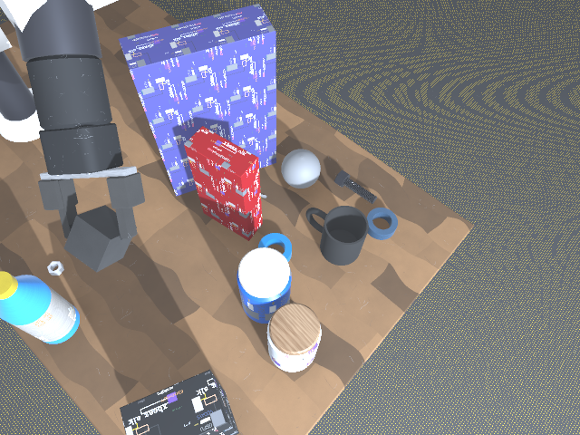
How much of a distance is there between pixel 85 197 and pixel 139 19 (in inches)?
18.04

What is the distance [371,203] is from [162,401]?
1.503 feet

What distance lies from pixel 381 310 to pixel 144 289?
0.363 meters

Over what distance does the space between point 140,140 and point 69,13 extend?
1.602ft

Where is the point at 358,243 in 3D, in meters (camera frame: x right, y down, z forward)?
(0.100, 0.038, 0.660)

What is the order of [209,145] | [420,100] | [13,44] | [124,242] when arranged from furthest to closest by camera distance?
[420,100]
[13,44]
[209,145]
[124,242]

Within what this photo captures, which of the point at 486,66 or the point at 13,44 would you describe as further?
the point at 486,66

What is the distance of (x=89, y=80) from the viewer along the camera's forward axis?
375 millimetres

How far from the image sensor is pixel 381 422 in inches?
56.08

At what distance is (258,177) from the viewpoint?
0.630m

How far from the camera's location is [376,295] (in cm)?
69.9

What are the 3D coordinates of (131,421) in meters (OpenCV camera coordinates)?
(-0.160, 0.206, 0.457)

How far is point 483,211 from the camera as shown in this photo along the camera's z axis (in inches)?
71.25

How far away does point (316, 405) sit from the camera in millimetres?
620

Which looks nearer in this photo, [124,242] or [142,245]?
[124,242]

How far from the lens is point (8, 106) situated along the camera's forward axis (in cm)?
77.1

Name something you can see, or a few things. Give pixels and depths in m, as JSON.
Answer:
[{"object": "bottle", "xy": [36, 308], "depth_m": 0.559}]

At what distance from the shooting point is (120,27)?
98.0 centimetres
